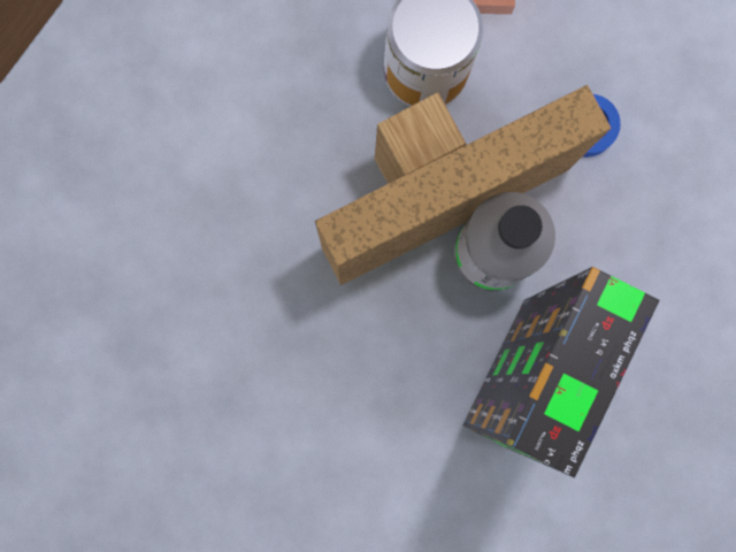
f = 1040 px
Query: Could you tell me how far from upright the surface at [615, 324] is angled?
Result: roughly 90°
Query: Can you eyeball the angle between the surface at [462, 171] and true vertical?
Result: roughly 90°
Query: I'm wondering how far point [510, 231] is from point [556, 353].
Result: roughly 13.7 centimetres
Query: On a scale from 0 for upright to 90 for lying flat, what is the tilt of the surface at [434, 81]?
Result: roughly 0°
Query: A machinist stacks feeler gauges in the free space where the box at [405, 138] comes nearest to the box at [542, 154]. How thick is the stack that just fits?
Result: roughly 0.4 centimetres
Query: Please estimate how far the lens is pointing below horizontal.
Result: roughly 84°
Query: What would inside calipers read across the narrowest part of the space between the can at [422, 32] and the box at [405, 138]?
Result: roughly 1.8 centimetres
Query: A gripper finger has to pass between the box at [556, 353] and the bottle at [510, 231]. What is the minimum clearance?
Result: roughly 1.5 centimetres
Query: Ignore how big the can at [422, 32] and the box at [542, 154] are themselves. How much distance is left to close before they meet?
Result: roughly 6.2 centimetres
